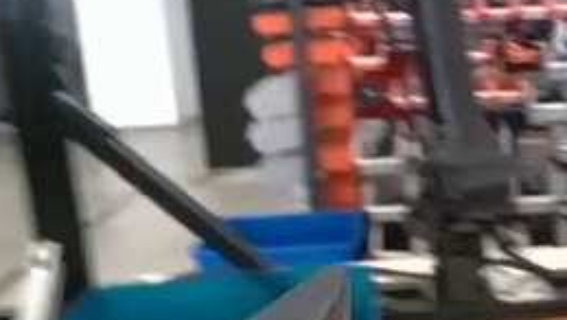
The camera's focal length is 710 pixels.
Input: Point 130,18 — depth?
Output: 524.2 centimetres.
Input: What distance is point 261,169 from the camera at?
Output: 288.5 centimetres.
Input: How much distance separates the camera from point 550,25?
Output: 207.6 centimetres.
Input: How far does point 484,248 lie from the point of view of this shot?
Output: 64.9 centimetres.
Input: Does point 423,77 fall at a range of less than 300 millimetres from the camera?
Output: No.
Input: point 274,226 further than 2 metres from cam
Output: Yes.
